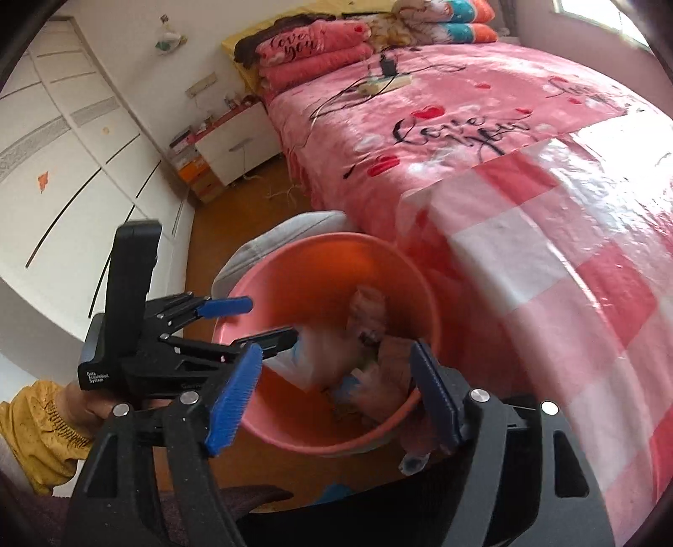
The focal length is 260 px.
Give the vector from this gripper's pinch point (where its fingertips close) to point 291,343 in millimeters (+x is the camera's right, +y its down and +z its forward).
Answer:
(-39, 16, 72)

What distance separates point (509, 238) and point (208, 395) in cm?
16.5

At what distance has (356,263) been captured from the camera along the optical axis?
0.280 metres

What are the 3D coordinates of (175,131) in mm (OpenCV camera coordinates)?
(-1262, -1131, 1468)

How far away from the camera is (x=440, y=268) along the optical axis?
0.187m

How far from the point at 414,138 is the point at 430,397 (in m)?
0.428

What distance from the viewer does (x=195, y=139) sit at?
4.469 feet

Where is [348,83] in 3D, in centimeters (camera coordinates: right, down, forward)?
(3.8, -79.9, 84.1)

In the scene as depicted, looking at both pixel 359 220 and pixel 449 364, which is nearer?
pixel 449 364

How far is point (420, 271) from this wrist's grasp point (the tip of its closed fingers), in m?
0.113

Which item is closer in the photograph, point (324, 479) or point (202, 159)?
point (324, 479)

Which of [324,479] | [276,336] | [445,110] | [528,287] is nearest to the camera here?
[528,287]

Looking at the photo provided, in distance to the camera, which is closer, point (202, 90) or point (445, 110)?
point (445, 110)

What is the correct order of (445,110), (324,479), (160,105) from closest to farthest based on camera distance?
(445,110)
(324,479)
(160,105)

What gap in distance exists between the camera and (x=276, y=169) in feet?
5.101

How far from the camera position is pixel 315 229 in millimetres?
367

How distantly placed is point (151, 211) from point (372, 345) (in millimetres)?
1496

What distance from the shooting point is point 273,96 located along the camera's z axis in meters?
1.199

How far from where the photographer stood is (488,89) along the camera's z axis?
1.508 ft

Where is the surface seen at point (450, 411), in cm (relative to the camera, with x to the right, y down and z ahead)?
(3.5, 4.2, 6.9)

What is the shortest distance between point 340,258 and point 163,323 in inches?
7.38

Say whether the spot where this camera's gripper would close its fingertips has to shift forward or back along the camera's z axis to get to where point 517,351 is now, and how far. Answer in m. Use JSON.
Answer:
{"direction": "back", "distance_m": 0.030}

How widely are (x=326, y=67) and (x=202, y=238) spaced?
1.248 metres

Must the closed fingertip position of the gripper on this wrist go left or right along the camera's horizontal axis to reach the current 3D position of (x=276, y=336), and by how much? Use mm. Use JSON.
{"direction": "left", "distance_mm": 48}

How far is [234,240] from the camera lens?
128.2 centimetres

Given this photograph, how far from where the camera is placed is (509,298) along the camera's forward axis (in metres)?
0.110

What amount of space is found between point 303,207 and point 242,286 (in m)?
0.985
